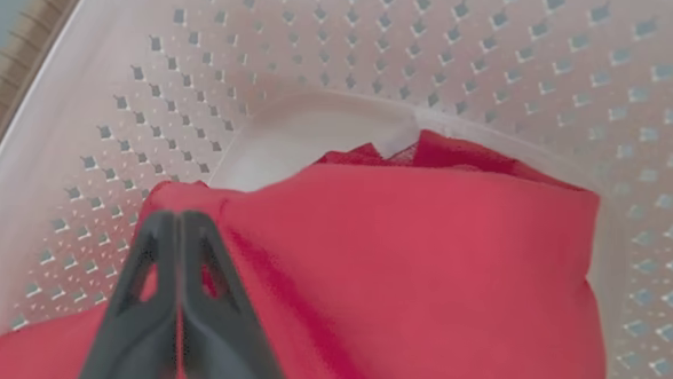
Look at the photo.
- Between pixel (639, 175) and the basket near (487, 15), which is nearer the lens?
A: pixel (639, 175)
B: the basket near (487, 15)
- B
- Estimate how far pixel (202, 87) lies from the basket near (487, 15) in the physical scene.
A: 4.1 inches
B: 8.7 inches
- A
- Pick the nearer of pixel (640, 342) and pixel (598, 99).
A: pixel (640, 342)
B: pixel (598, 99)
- B
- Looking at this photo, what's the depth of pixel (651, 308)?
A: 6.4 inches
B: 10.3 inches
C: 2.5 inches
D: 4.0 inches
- B
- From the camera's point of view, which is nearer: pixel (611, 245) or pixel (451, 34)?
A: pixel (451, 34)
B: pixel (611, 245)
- A
